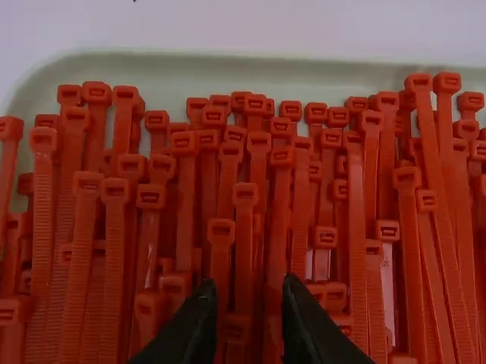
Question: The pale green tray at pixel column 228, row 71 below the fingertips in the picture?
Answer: no

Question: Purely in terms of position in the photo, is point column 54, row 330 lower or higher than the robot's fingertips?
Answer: lower

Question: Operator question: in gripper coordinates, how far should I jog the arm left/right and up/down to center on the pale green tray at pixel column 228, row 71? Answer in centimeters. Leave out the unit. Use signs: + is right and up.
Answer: [-1.0, 6.0]

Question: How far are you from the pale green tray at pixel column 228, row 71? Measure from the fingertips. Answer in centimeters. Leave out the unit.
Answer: 9.1

